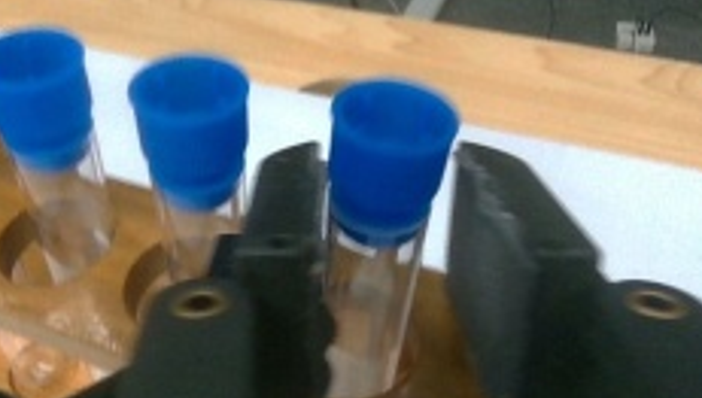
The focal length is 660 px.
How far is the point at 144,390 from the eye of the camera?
0.057 m

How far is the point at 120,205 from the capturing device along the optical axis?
0.421ft

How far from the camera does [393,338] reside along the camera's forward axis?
0.086 metres

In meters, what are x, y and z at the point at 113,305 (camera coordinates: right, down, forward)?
(-0.041, 0.018, 0.114)

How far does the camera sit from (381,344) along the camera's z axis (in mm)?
86

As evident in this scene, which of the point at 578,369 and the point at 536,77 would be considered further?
the point at 536,77

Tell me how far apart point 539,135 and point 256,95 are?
0.126 meters

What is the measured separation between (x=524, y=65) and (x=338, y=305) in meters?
0.272

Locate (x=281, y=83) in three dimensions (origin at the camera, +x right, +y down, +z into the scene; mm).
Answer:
(-35, -57, 323)

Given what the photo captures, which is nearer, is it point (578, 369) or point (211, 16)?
point (578, 369)

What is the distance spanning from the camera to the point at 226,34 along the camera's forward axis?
35.3 cm

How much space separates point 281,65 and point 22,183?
236 millimetres

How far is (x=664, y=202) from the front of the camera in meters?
0.240

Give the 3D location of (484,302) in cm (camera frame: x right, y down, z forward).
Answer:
(1.6, 1.3, 8.4)

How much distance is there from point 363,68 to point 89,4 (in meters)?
0.176

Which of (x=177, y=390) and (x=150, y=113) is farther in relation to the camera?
(x=150, y=113)

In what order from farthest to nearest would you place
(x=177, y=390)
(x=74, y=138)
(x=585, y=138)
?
1. (x=585, y=138)
2. (x=74, y=138)
3. (x=177, y=390)

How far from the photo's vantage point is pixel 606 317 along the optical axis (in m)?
0.068

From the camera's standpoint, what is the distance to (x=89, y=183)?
0.367ft

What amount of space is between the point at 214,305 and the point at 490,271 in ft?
0.109

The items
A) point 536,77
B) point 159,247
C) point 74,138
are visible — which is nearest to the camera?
point 74,138

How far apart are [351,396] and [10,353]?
0.135m

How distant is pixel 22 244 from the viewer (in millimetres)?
129
